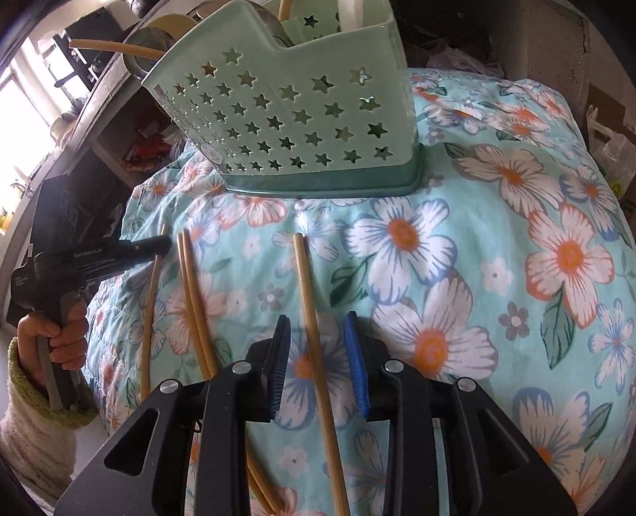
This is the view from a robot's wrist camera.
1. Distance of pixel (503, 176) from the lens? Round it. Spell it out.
Eleven centimetres.
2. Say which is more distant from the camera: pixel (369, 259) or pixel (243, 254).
Pixel (243, 254).
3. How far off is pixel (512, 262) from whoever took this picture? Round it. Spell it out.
Nine centimetres.
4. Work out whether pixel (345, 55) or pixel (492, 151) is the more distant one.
Pixel (492, 151).
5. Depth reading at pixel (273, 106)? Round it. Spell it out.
Eleven centimetres.
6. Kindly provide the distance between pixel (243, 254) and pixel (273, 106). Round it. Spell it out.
Ten centimetres.
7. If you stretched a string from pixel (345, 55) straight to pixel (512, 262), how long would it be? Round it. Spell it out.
Twelve centimetres.
